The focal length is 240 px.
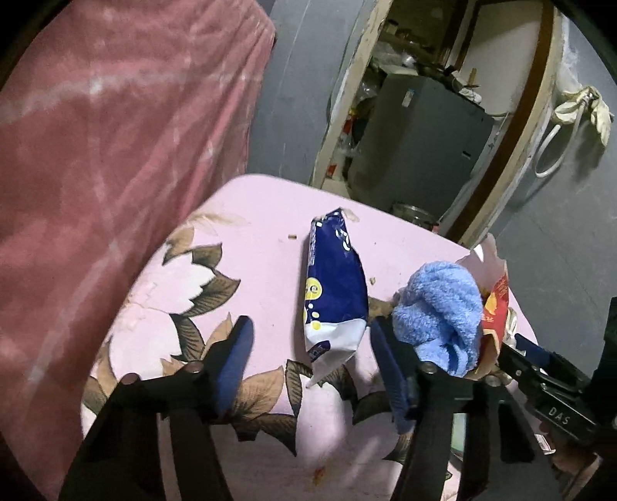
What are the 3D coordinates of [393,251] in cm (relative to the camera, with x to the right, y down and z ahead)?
(9.0, -1.0, 24.5)

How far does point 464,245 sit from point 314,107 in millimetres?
828

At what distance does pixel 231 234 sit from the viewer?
18.4cm

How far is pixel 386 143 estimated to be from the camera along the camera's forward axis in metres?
1.046

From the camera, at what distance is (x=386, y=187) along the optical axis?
109.0 cm

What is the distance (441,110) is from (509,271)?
2.531 feet

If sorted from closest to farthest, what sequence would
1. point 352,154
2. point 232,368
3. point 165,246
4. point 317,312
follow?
point 232,368 → point 317,312 → point 165,246 → point 352,154

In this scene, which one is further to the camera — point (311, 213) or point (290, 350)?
point (311, 213)

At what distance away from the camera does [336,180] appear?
1.576 meters

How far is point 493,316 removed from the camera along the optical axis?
0.372 feet

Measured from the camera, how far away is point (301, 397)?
0.360 feet

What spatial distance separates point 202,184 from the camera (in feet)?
0.910

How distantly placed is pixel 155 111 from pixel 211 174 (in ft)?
0.608

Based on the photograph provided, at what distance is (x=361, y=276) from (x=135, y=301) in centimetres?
14.7

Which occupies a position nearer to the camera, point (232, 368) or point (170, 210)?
point (232, 368)

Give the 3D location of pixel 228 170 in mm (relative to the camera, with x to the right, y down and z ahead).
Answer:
(-152, -167, 401)

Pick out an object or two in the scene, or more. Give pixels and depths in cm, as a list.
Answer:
- soft light-blue fleecy cloth (440, 308): 11.8 cm

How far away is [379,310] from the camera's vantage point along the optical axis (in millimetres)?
174
